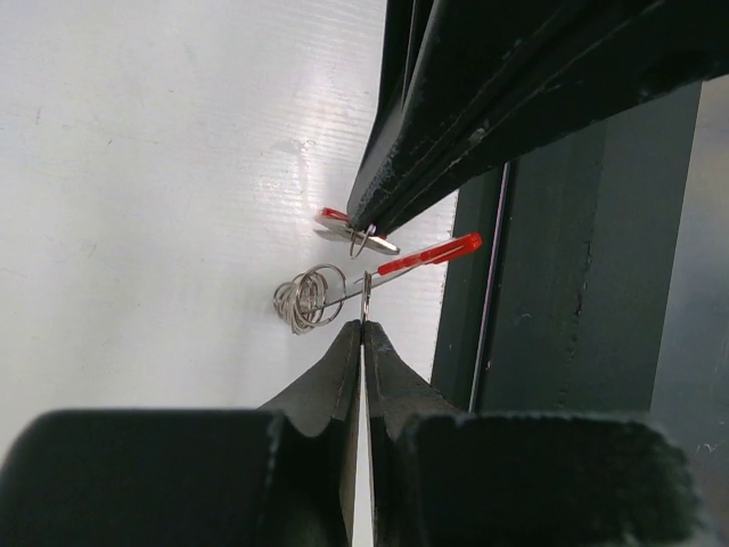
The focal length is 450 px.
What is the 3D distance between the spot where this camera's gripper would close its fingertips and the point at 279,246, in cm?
15.5

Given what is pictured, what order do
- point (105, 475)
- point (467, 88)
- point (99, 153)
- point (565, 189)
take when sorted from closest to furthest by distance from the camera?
point (105, 475)
point (467, 88)
point (99, 153)
point (565, 189)

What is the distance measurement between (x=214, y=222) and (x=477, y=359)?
199mm

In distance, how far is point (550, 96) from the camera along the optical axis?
0.243 feet

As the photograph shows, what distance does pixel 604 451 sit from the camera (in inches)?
1.24

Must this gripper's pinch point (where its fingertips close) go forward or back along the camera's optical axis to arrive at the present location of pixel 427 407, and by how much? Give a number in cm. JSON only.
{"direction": "back", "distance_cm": 6.9}

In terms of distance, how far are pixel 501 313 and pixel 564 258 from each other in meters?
0.060

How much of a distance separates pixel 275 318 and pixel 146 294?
8.1cm

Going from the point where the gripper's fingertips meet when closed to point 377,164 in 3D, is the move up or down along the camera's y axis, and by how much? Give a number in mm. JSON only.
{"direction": "up", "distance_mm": 44}

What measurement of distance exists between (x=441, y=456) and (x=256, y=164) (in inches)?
11.00

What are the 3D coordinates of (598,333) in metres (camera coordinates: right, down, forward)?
(0.165, 0.037, 0.316)

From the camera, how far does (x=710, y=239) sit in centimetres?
32.6

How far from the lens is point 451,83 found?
0.250 feet

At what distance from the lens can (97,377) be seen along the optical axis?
27.7 cm

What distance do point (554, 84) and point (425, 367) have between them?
251 mm

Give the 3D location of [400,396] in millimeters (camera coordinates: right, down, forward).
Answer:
(6, 22, 86)

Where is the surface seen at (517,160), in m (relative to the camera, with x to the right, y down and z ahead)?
(0.105, -0.084, 0.309)

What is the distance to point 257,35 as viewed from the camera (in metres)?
0.283

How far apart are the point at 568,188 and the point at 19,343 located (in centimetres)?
37.1

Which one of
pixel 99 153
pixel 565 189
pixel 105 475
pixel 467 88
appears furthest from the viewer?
pixel 565 189

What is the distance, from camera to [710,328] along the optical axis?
32.8cm

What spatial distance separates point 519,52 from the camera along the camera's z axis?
0.225 ft

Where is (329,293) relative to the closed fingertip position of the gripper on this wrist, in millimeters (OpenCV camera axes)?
(-23, -9, 144)

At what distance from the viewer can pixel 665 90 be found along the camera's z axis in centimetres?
6.9

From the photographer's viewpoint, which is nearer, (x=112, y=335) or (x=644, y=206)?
(x=112, y=335)

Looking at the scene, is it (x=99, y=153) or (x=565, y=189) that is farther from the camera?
(x=565, y=189)
